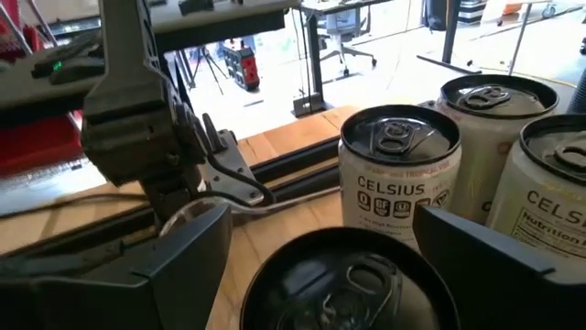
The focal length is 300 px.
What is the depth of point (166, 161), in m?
0.256
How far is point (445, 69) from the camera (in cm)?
281.2
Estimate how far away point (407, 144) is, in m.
0.186
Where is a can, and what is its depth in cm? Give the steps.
Location: (399, 150)
Edges: (338, 158), (452, 186)
Size in the image = √((452 − 338)² + (186 − 158)²) = 117 px
True size ≈ 7.5 cm
Depth = focal length × true size / size in the image = 300 × 7.5 / 117 = 19.2 cm
